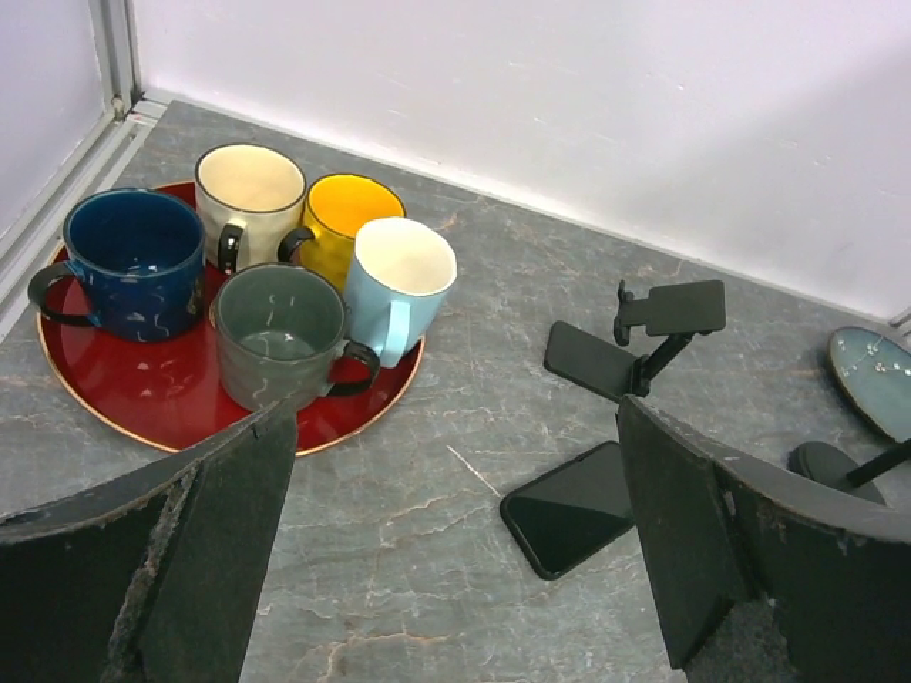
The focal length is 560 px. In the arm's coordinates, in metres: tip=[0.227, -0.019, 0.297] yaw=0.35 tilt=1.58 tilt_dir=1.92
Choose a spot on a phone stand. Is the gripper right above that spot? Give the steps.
Phone stand: pixel (678, 312)
Where the gripper would land: (311, 644)
Error right in the image: about 0.272 m
Error up in the image: about 0.269 m
Image right, in the arm's axes = (cos(yaw), sin(yaw)) = (cos(0.35), sin(0.35)) = (0.939, 0.343)
Image up, in the arm's axes = (-sin(yaw), cos(yaw)) = (-0.343, 0.939)
Move = error right * image right + error up * image up = 0.272 * (0.939, 0.343) + 0.269 * (-0.343, 0.939) = (0.163, 0.346) m
New position = tip + move = (0.227, -0.019) + (0.163, 0.346) = (0.390, 0.327) m
Distance to move = sqrt(0.163^2 + 0.346^2) = 0.382 m
Lined up (within 0.02 m)? 0.382 >= 0.02, so no
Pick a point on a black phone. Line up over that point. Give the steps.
Black phone: pixel (567, 512)
Where the gripper would land: (311, 644)
Error right in the image: about 0.193 m
Error up in the image: about 0.111 m
Image right, in the arm's axes = (cos(yaw), sin(yaw)) = (cos(0.35), sin(0.35)) = (0.939, 0.343)
Image up, in the arm's axes = (-sin(yaw), cos(yaw)) = (-0.343, 0.939)
Move = error right * image right + error up * image up = 0.193 * (0.939, 0.343) + 0.111 * (-0.343, 0.939) = (0.143, 0.170) m
New position = tip + move = (0.227, -0.019) + (0.143, 0.170) = (0.370, 0.151) m
Distance to move = sqrt(0.143^2 + 0.170^2) = 0.222 m
Lined up to begin with (within 0.02 m)? 0.222 >= 0.02, so no
